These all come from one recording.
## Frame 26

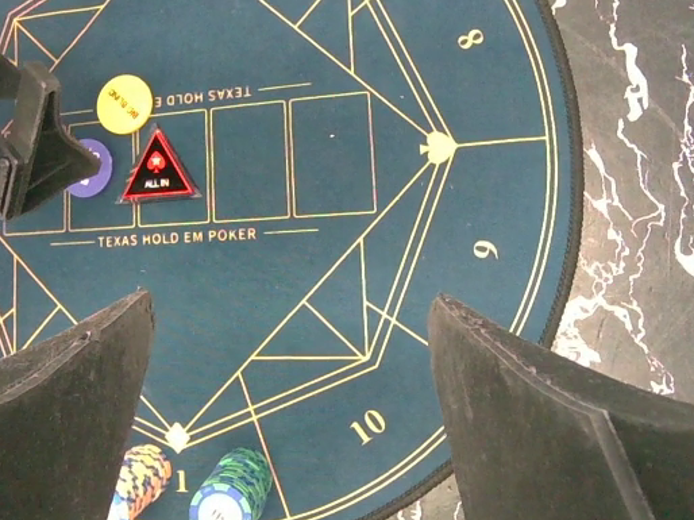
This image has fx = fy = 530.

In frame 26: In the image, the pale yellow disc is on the left.
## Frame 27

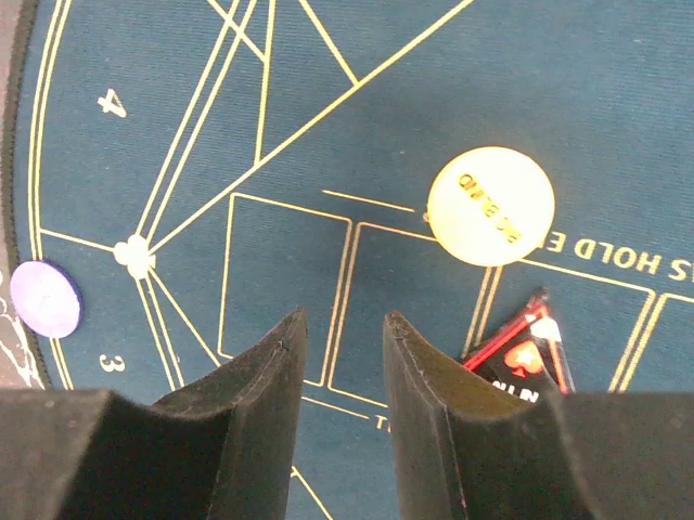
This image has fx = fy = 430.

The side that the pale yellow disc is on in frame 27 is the right.
